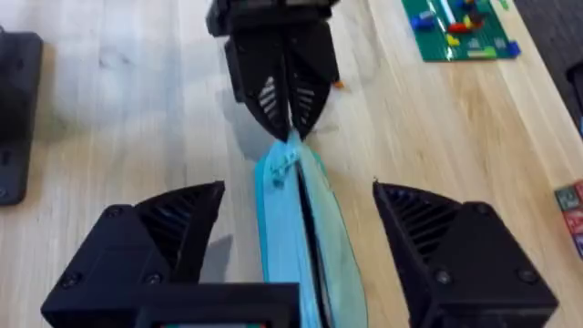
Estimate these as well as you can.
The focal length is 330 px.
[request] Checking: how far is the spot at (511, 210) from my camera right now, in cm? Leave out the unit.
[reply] 41.3
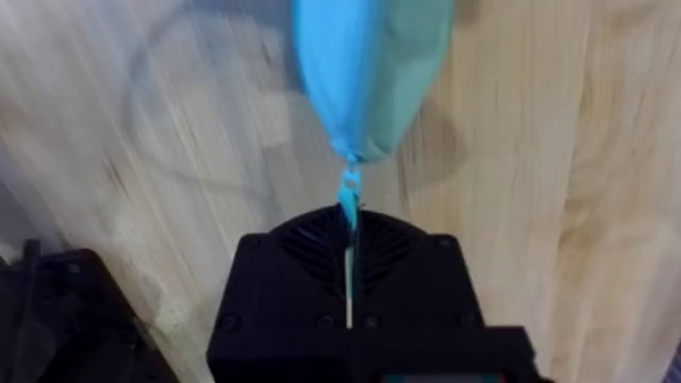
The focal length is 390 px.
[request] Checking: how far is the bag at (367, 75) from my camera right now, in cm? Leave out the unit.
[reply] 18.9
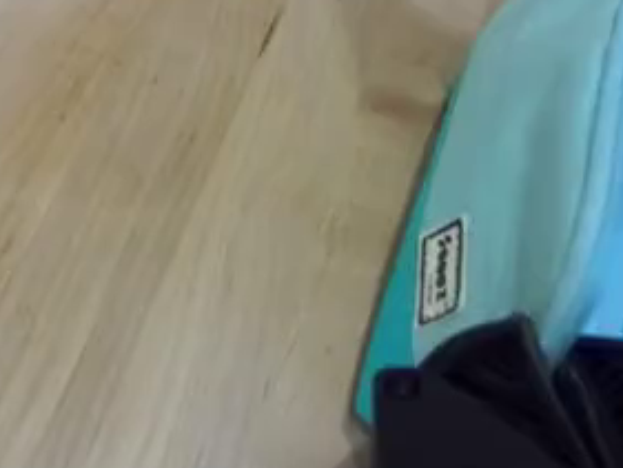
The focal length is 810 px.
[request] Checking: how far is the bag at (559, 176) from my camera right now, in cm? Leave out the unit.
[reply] 21.1
